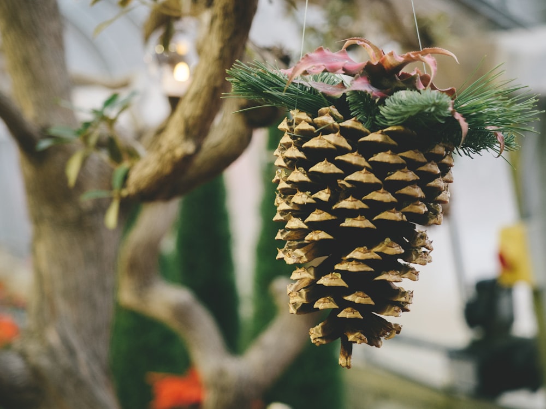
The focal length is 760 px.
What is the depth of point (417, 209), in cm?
64.6
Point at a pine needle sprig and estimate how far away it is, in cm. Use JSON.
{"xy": [277, 87], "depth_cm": 67.3}
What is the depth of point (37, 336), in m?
1.15
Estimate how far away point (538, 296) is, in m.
1.58
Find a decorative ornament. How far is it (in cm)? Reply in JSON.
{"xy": [369, 174], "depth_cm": 64.0}
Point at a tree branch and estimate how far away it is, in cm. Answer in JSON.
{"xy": [197, 316], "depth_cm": 141.9}
